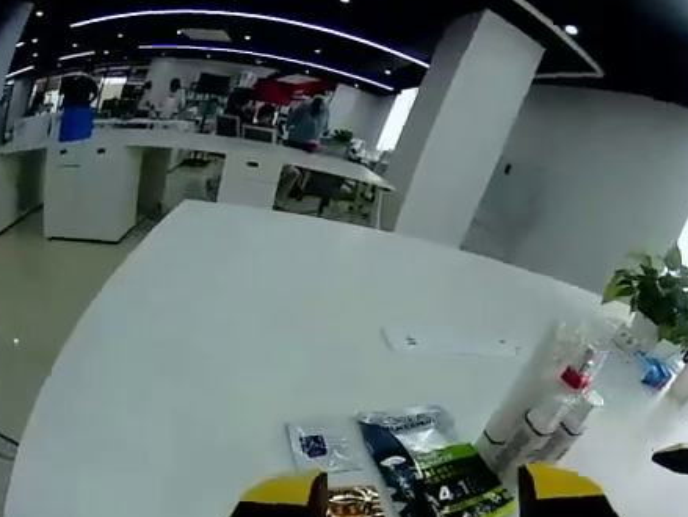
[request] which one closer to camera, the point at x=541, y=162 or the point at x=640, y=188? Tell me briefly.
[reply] The point at x=640, y=188 is nearer.
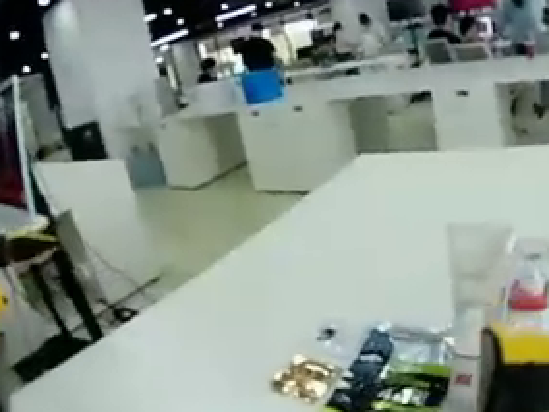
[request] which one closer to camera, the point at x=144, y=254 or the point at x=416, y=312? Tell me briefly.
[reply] The point at x=416, y=312 is nearer.
